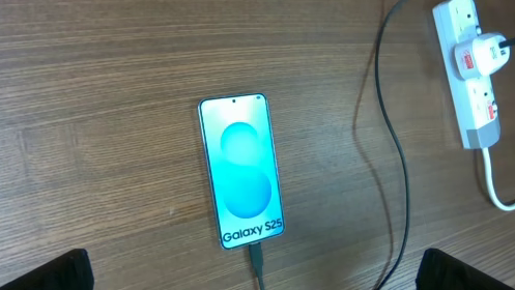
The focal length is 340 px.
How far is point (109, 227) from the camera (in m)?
0.288
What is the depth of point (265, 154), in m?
0.338
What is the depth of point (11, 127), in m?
0.260
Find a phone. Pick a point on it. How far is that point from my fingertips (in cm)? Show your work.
Where the fingertips would meet: pixel (254, 267), depth ≈ 9.5 cm
Phone: pixel (234, 119), depth ≈ 32.5 cm
Ahead = object depth - fingertip depth = 32.5 - 9.5 = 23.0 cm
Right of the fingertips ≈ -2.1 cm
Down from the fingertips ≈ -6.1 cm
Total distance = √(ahead² + right² + down²) = √(23.0² + (-2.1)² + (-6.1)²) = 23.9 cm
